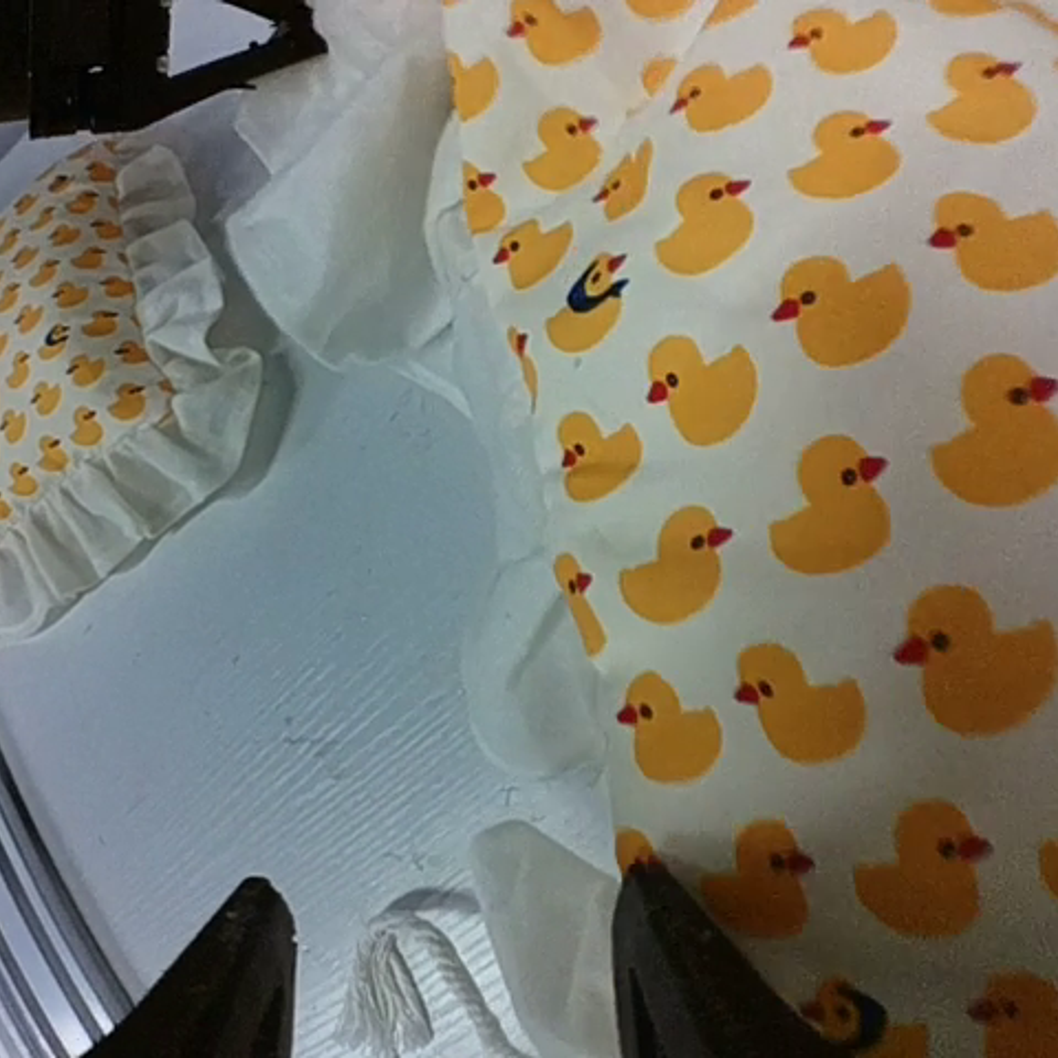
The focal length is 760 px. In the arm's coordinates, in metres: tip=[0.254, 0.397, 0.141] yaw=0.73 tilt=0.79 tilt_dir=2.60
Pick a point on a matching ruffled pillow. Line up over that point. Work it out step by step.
Matching ruffled pillow: at (71, 375)
Where the gripper would land: (587, 817)
Error right in the picture: about -0.185 m
Error up in the picture: about 0.162 m
Picture right, in the arm's axes = (cos(yaw), sin(yaw)) = (cos(0.73), sin(0.73)) = (0.745, 0.667)
Picture up, in the arm's axes = (-sin(yaw), cos(yaw)) = (-0.667, 0.745)
Move = error right * picture right + error up * picture up = -0.185 * (0.745, 0.667) + 0.162 * (-0.667, 0.745) = (-0.246, -0.003) m
Target = tip + move = (0.254, 0.397) + (-0.246, -0.003) = (0.008, 0.394) m
Distance to move = sqrt((-0.246)^2 + (-0.003)^2) = 0.246 m
Lined up already (within 0.02 m)? 0.246 >= 0.02, so no
